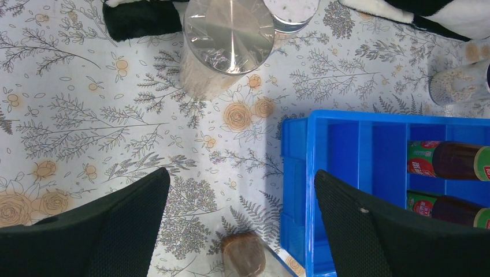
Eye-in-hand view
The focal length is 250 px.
The lateral move that lines the hand up with the bottle near (448, 160) is 261 millimeters right.
From where the picture was taken, the blue divided plastic tray near (349, 143) is about 340 millimeters away.
The blue divided plastic tray near (349, 143) is positioned to the gripper's right.
